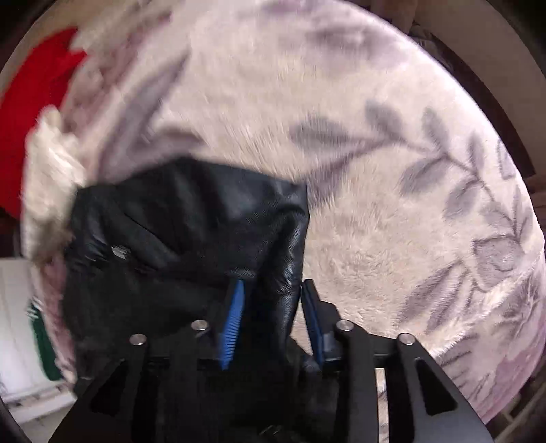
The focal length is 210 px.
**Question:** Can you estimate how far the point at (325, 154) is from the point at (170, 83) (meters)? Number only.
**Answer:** 0.286

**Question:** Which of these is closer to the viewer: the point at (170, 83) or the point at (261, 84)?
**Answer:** point at (261, 84)

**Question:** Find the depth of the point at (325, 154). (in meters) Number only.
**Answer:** 0.191

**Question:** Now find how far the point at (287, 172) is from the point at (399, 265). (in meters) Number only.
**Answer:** 0.141

